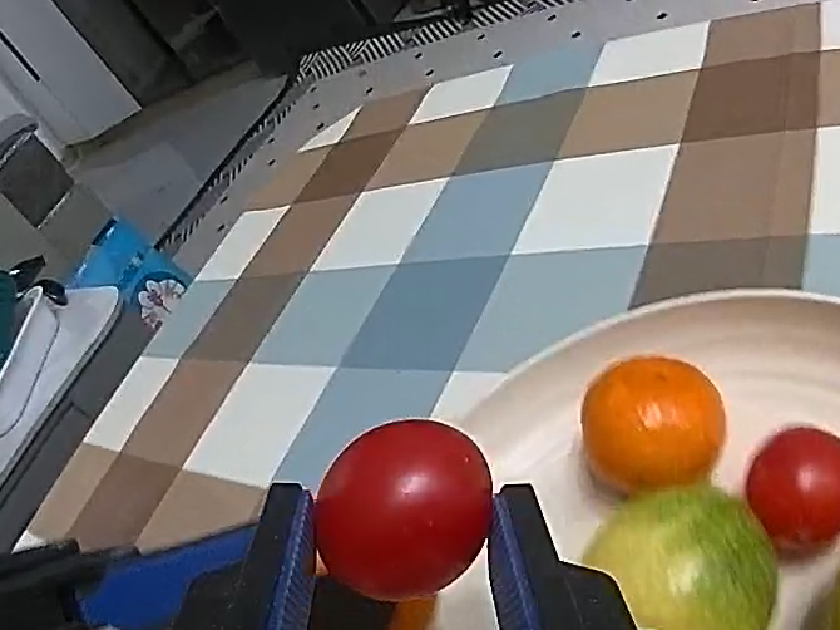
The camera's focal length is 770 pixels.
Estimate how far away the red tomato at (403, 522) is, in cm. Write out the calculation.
Actual size ≈ 2.9 cm
Edges: (403, 421), (403, 599)
Size in pixels = 599 - 421 = 178 px
Distance = focal length * actual size / size in pixels = 770 * 2.9 / 178 = 12.5 cm
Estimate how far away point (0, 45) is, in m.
3.03
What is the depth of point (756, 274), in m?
0.25
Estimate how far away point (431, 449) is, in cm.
12.2
